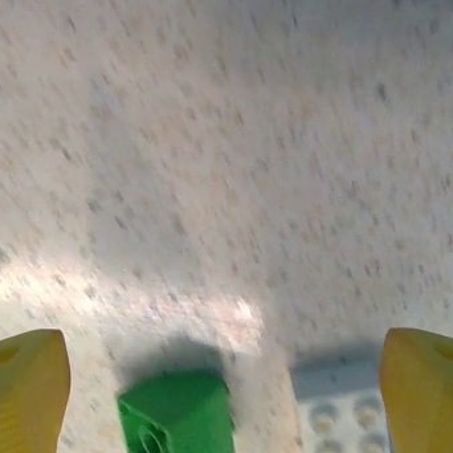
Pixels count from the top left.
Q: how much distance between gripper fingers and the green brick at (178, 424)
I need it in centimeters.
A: 9.9 cm in a straight line.
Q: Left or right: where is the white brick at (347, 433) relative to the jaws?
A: Going by the photo, right.
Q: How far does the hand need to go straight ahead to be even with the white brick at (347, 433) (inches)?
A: 2.2 in.
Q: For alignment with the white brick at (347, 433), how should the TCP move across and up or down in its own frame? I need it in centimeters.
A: You'd move 4.6 cm right and 9.9 cm down.
